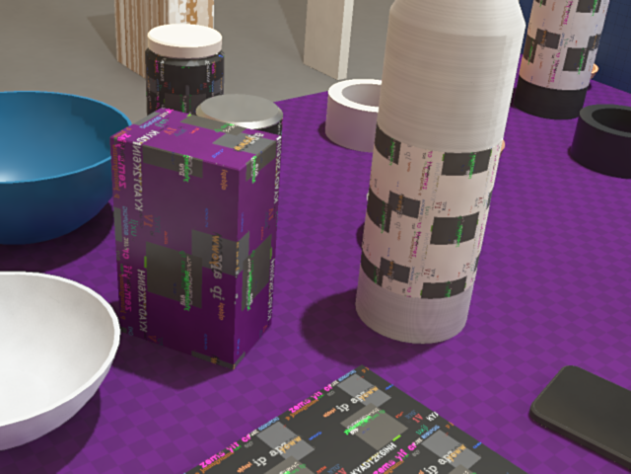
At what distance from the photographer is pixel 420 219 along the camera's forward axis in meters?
0.566

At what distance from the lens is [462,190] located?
0.556 m

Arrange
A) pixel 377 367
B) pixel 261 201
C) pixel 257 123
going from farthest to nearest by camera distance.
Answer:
1. pixel 257 123
2. pixel 377 367
3. pixel 261 201

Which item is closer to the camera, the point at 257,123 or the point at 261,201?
the point at 261,201

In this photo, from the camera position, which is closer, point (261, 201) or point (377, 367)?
point (261, 201)

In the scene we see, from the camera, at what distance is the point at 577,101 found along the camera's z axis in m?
1.042

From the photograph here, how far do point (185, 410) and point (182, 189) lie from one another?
0.469 ft

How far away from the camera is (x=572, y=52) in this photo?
100.3 centimetres

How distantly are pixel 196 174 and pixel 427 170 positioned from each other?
152 millimetres

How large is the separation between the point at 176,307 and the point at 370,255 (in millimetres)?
145

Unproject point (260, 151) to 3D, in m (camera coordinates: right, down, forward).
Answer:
(-0.035, -0.054, 0.523)

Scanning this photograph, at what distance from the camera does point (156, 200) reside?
534 millimetres

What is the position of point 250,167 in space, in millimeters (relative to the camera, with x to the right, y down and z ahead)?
(-40, -43, 513)

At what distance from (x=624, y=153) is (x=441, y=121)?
1.443 ft

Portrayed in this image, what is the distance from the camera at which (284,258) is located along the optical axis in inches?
27.88

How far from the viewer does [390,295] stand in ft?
1.980

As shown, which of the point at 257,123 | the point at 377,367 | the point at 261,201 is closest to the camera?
the point at 261,201

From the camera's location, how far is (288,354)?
1.950 feet

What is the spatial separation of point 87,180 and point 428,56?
289 millimetres

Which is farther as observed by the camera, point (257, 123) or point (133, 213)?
point (257, 123)

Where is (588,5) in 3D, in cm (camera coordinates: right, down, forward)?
(32.1, -27.3, 97.5)

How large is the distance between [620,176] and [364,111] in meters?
0.289

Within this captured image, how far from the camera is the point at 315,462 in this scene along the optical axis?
0.491 metres
